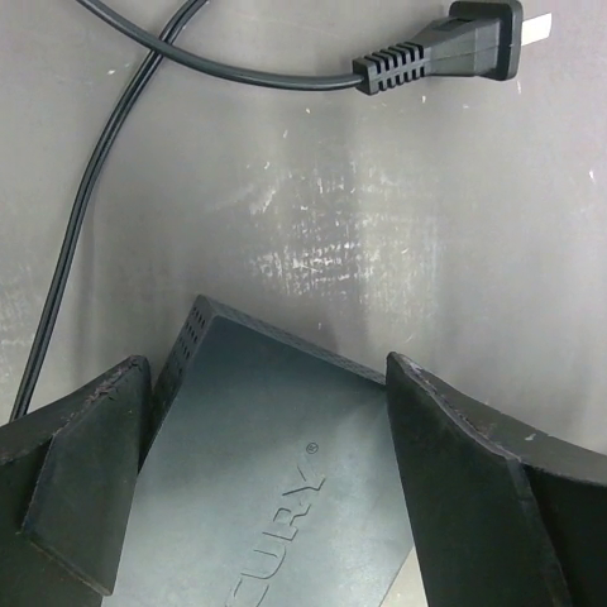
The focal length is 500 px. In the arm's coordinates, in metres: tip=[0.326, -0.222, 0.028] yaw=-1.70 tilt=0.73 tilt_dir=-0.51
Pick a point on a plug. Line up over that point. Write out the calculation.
Plug: at (478, 41)
Spot straight below the gripper: (267, 367)
Gap right in the picture ≈ 0.056 m
Gap up in the picture ≈ 0.091 m
Picture right, in the arm's axes = (cos(yaw), sin(yaw)) = (cos(-1.70), sin(-1.70)) = (-0.129, -0.992)
Picture up, in the arm's axes = (-sin(yaw), cos(yaw)) = (0.992, -0.129)
Move = gap right × picture right + gap up × picture up = 0.056 × (-0.129, -0.992) + 0.091 × (0.992, -0.129) = (0.083, -0.067) m
Target = tip + move = (0.326, -0.222) + (0.083, -0.067) = (0.409, -0.289) m
Distance to move = √(0.083² + (-0.067)²) = 0.107 m
Lined up already (within 0.02 m)? 0.107 ≥ 0.02, so no
